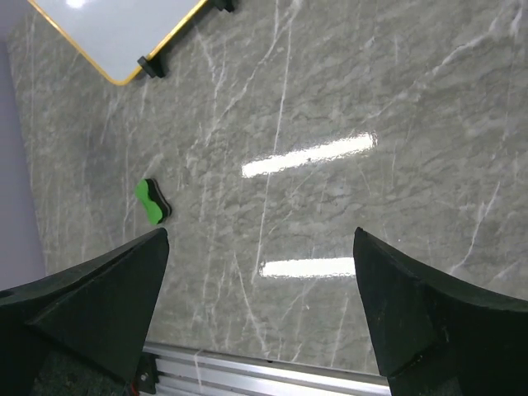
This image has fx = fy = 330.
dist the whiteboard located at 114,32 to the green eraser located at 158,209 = 26.0 centimeters
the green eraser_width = 3.2 centimeters
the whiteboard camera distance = 45.2 centimeters
